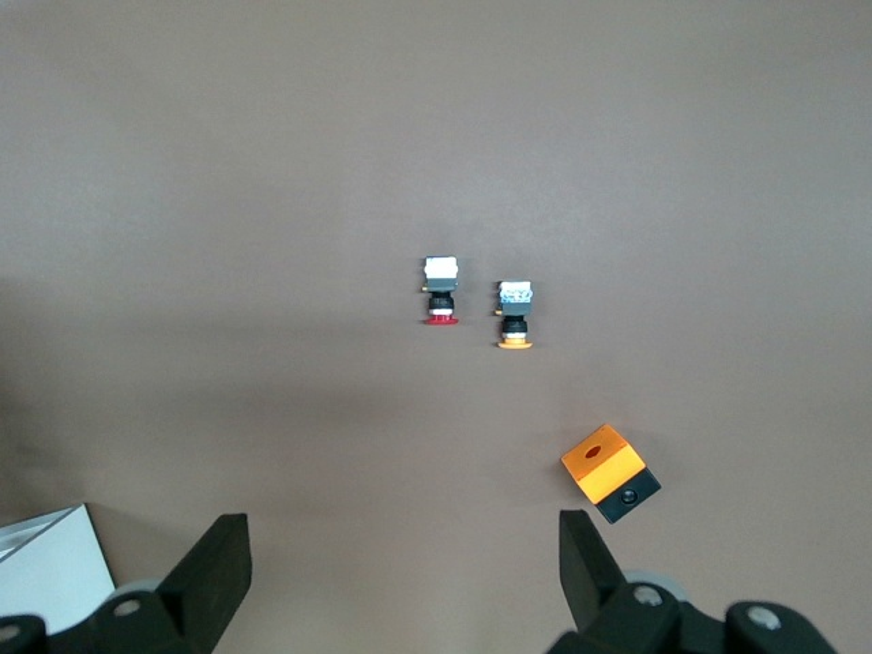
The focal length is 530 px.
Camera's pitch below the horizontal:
82°
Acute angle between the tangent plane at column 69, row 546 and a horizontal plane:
85°
